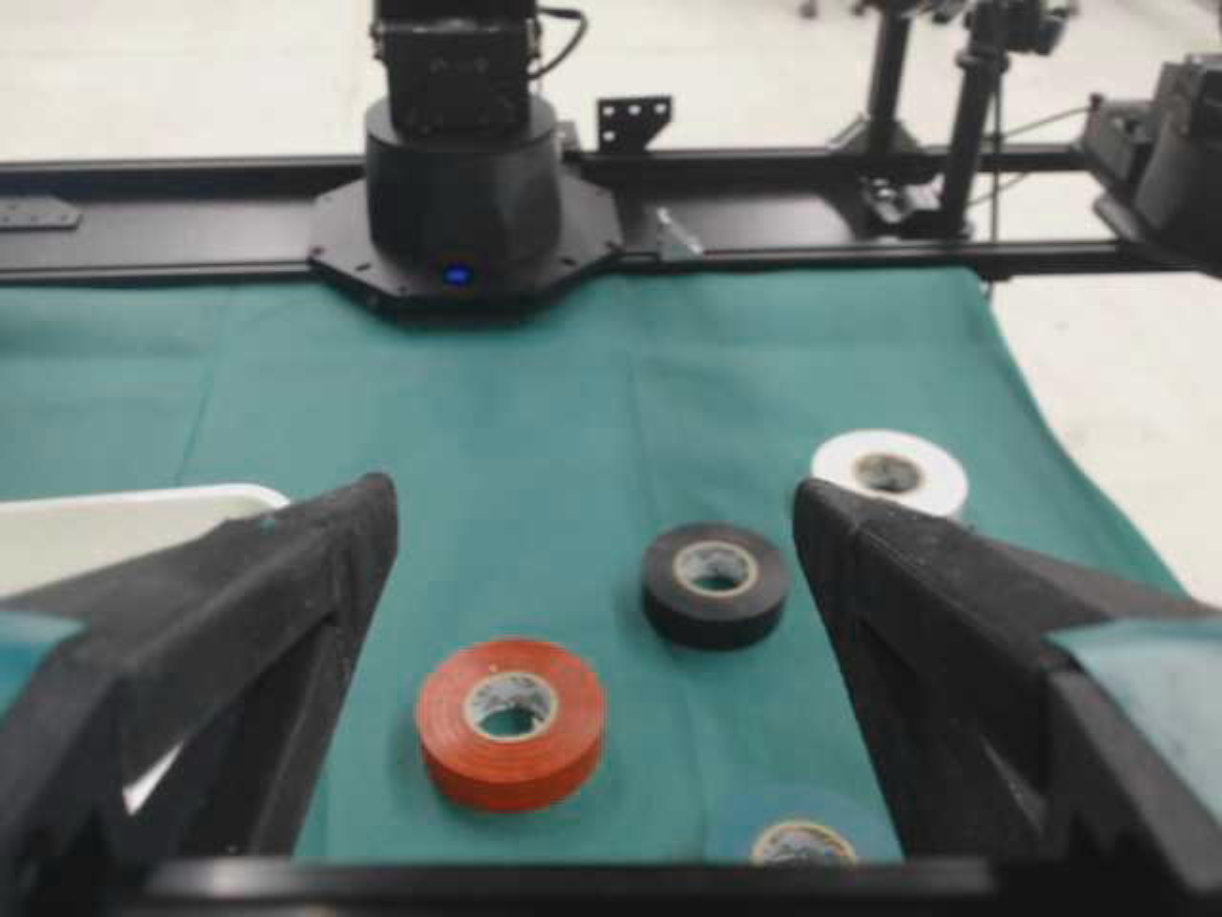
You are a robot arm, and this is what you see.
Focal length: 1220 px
A string stretched from the tape located at (x=510, y=715) to the white roll located at (x=905, y=469) would measure 0.249 m.
From the camera's viewpoint, the closer of the tape located at (x=510, y=715) and the white roll located at (x=905, y=469) is the tape.
The tape located at (x=510, y=715) has a width of 0.072 m.
